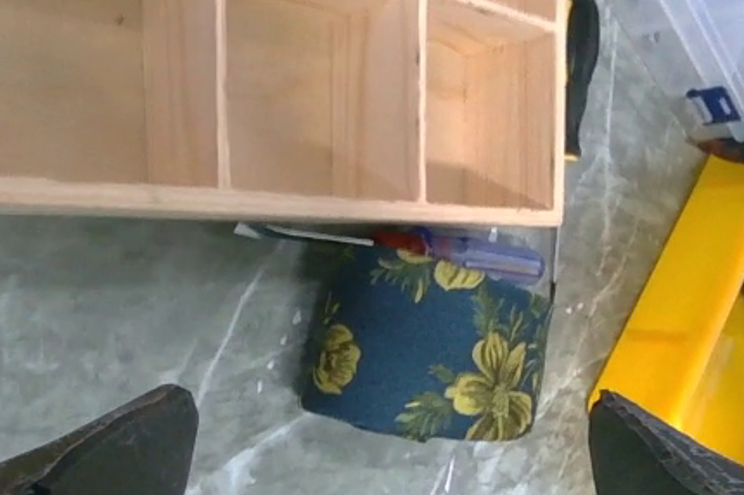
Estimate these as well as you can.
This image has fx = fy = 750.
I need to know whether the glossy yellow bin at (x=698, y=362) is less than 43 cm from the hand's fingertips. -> Yep.
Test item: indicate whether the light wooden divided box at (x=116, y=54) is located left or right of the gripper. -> left
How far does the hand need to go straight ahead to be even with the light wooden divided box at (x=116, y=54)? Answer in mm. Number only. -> 130
